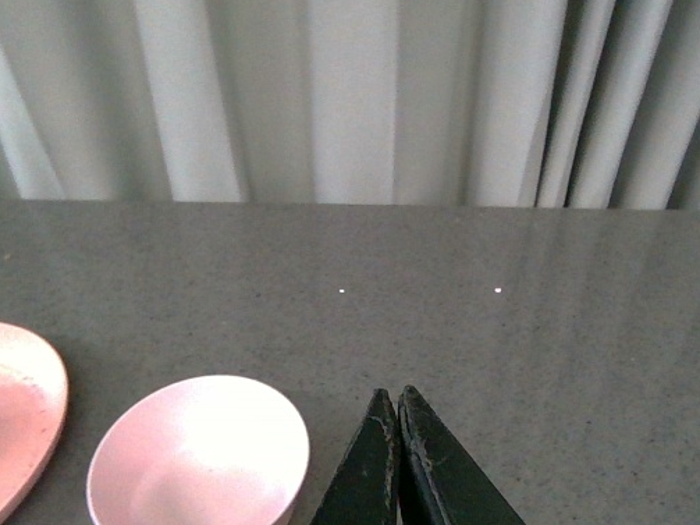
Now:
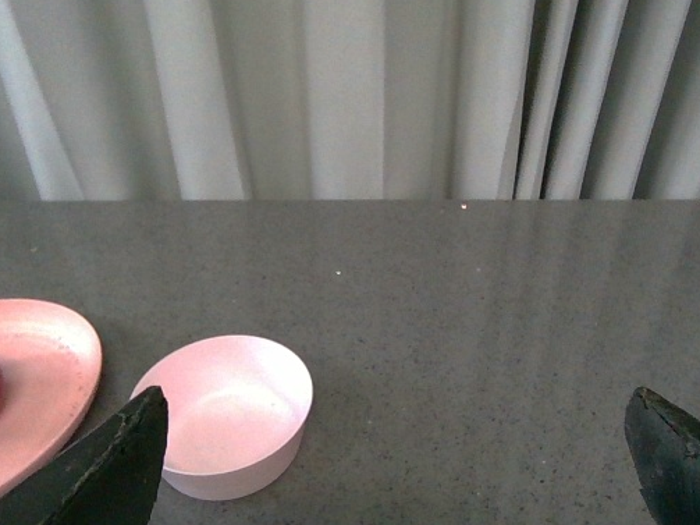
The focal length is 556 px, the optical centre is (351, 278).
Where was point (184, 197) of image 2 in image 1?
[174, 196]
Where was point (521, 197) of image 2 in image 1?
[544, 204]
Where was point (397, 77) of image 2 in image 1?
[411, 71]
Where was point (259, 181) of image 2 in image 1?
[257, 182]
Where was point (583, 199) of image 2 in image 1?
[613, 209]
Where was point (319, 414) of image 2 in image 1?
[316, 468]
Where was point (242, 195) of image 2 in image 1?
[238, 196]
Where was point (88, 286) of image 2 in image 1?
[63, 301]
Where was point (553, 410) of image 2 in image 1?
[587, 468]
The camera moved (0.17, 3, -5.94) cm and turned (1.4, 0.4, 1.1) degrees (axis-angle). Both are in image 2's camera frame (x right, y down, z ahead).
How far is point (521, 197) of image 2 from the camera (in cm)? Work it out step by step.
Same point in image 1: (544, 204)
Lens distortion: small
Without the rotation = (544, 204) rotated by (-1.4, -0.4, -1.1) degrees = (538, 214)
Disparity in x = 538 - 521 = 17 px
Pixels from centre = 538 - 351 = 187 px
Depth = (focal length * move right - pixels from centre * move ahead) / disparity = (556 * 0.17 - 187 * (-5.94)) / 17 = (94.52 - (-1110.78)) / 17 = 1205.3 / 17 = 70.9 cm
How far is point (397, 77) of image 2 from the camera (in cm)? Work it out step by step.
Same point in image 1: (411, 71)
Lens distortion: small
Without the rotation = (411, 71) rotated by (-1.4, -0.4, -1.1) degrees = (403, 85)
Disparity in y = 85 - 77 = 8 px, too small to triangulate
Depth by eye ≈ 62.1 cm
